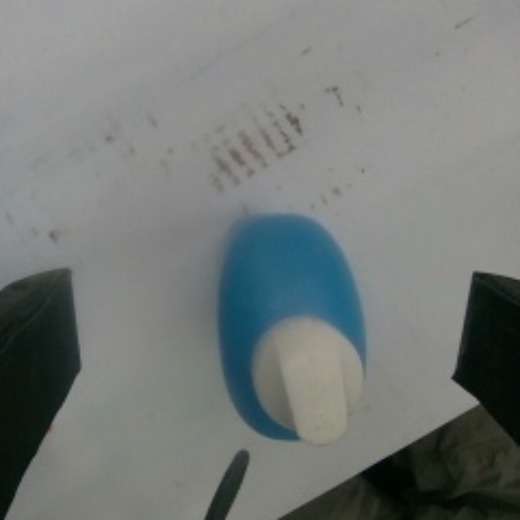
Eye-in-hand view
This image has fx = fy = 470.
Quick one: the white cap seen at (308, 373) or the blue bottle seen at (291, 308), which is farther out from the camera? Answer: the blue bottle
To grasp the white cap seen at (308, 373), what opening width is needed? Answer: 1.3 inches
